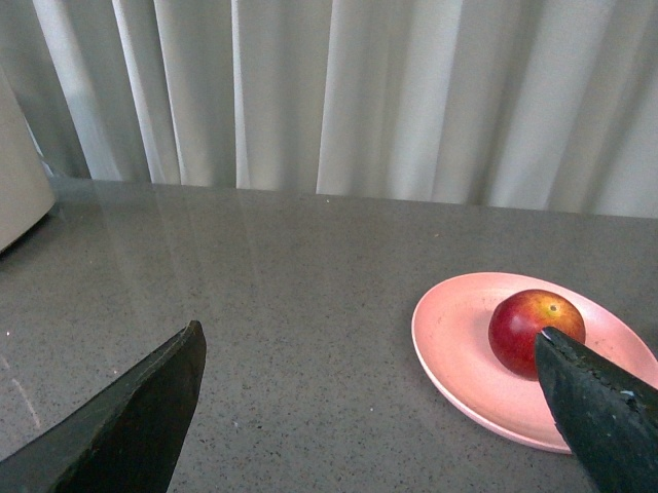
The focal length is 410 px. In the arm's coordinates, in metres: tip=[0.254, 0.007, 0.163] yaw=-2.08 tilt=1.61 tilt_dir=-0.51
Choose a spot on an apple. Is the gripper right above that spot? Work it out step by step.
Apple: at (528, 310)
Where the gripper would land: below the picture
Error right in the picture ≈ 0.172 m
Error up in the picture ≈ 0.214 m
Picture right, in the arm's axes = (cos(yaw), sin(yaw)) = (cos(-2.08), sin(-2.08)) = (-0.487, -0.873)
Picture up, in the arm's axes = (-sin(yaw), cos(yaw)) = (0.873, -0.487)
Move = error right × picture right + error up × picture up = 0.172 × (-0.487, -0.873) + 0.214 × (0.873, -0.487) = (0.103, -0.254) m
New position = tip + move = (0.254, 0.007) + (0.103, -0.254) = (0.357, -0.247) m
Distance to move = √(0.103² + (-0.254)²) = 0.274 m
Lined up (within 0.02 m)? 0.274 ≥ 0.02, so no
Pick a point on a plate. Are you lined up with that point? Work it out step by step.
Plate: at (453, 312)
Where the gripper would land: below the picture
Error right in the picture ≈ 0.138 m
Error up in the picture ≈ 0.296 m
Picture right, in the arm's axes = (cos(yaw), sin(yaw)) = (cos(-2.08), sin(-2.08)) = (-0.487, -0.873)
Picture up, in the arm's axes = (-sin(yaw), cos(yaw)) = (0.873, -0.487)
Move = error right × picture right + error up × picture up = 0.138 × (-0.487, -0.873) + 0.296 × (0.873, -0.487) = (0.191, -0.265) m
New position = tip + move = (0.254, 0.007) + (0.191, -0.265) = (0.445, -0.258) m
Distance to move = √(0.191² + (-0.265)²) = 0.327 m
Lined up (within 0.02 m)? 0.327 ≥ 0.02, so no
